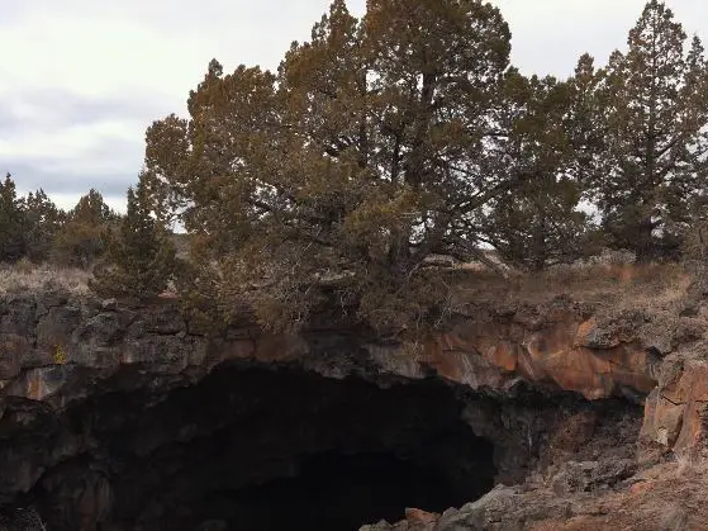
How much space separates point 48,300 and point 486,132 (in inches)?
431

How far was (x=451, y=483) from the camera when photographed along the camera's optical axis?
22.8 m

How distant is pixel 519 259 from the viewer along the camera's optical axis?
631 inches

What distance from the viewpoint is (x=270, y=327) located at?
16.2 metres

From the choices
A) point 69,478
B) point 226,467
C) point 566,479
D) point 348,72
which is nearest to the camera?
point 566,479

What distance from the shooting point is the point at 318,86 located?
49.7 feet

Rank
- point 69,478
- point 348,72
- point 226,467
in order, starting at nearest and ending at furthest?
point 348,72
point 69,478
point 226,467

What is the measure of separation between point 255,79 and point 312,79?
1.26 meters

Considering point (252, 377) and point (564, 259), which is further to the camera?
point (252, 377)

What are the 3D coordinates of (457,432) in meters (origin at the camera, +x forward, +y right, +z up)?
(22.14, 3.42, -5.49)

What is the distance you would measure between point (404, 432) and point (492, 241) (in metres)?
9.34

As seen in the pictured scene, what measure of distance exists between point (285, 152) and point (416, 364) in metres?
6.01

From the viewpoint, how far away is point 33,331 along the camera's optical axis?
1592 centimetres

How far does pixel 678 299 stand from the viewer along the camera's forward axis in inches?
515

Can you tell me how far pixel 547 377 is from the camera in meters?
14.3

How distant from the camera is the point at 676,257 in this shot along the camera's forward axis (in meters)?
17.3

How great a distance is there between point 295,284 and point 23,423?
7752 millimetres

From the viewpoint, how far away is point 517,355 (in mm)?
14854

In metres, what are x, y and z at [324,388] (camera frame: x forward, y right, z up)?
(21.80, -0.93, -3.95)

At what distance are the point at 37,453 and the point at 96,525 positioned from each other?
2.93 m

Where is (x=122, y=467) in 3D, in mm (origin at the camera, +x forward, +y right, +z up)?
(19496, -6622, -5757)

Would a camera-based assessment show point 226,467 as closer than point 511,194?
No

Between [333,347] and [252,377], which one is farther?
[252,377]
